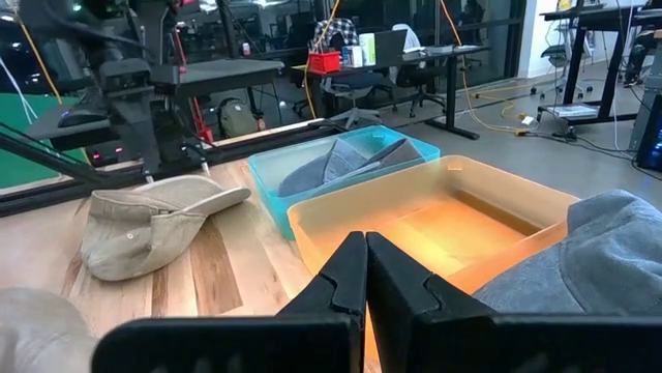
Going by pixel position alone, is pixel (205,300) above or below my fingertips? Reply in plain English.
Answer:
In the picture, pixel (205,300) is below the fingertips.
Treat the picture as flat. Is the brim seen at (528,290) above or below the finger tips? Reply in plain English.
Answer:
The brim seen at (528,290) appears below the finger tips in the picture.
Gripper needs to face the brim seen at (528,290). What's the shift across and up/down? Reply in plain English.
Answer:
Go 5.2 inches to the right and 4.1 inches down.
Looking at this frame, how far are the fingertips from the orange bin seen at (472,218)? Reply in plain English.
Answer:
About 14.7 inches straight-line.
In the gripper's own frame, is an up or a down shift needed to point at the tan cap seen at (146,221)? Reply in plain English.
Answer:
For pointing at the tan cap seen at (146,221), the required vertical shift in the end effector's frame is down.
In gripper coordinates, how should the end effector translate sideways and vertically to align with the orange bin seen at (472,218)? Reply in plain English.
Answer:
The in-plane displacement from the gripper axis to the orange bin seen at (472,218) amounts to 6.6 inches to the right and 5.5 inches down.
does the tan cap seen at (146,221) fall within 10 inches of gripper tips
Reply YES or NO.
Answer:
NO.
